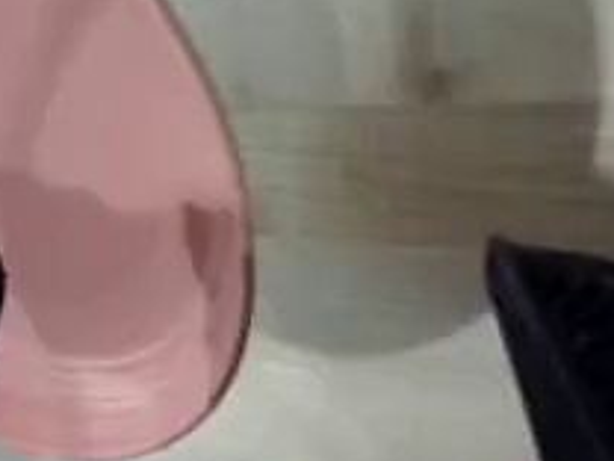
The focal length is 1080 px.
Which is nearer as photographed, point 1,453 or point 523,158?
point 523,158

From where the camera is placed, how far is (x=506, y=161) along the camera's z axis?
13.16 inches

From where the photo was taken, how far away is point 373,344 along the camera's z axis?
0.37 meters

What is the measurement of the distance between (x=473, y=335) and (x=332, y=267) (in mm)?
55

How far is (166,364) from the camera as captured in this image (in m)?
0.25

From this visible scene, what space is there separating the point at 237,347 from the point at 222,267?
0.054 feet

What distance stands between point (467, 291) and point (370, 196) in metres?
0.04

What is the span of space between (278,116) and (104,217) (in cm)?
14.2

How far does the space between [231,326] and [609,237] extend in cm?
14.1

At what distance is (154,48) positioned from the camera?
20.8 cm

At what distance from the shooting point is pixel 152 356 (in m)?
0.25

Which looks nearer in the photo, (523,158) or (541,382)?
(541,382)

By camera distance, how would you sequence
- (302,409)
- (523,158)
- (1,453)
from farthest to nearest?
(1,453) > (302,409) > (523,158)

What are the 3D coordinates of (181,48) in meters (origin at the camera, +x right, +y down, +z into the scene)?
(-0.024, -0.034, 0.199)

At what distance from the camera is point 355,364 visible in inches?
14.69

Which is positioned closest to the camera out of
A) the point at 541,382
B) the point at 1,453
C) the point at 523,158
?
the point at 541,382

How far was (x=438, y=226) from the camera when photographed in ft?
1.15

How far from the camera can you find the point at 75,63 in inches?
8.98

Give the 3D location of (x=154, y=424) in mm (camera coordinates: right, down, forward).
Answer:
(-35, 44, 248)

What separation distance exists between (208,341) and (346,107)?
14.9 cm

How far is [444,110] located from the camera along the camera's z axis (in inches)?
13.54

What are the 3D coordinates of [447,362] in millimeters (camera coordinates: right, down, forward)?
(44, 42, 354)

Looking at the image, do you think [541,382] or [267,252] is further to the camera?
[267,252]
